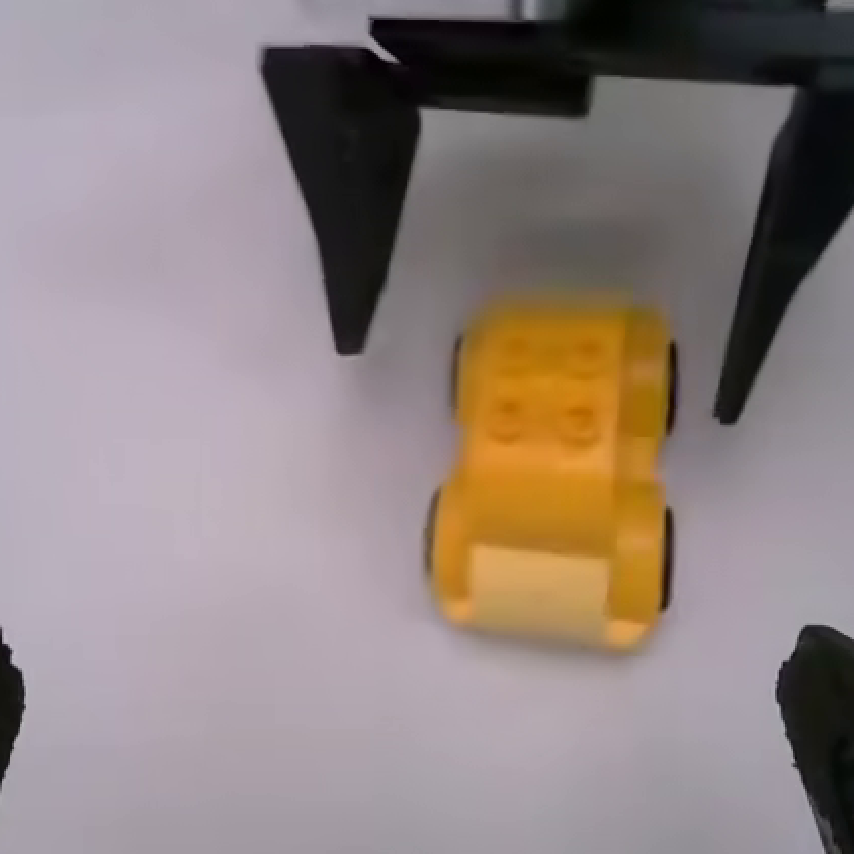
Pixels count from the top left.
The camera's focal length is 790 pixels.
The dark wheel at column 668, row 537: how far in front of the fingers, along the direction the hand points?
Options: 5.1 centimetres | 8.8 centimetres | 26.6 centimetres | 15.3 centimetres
8.8 centimetres

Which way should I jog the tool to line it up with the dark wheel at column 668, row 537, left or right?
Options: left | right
right

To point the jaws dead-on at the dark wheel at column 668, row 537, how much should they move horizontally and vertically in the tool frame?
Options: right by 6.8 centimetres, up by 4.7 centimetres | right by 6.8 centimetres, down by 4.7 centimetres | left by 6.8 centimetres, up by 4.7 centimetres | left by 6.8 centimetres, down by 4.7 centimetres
right by 6.8 centimetres, down by 4.7 centimetres

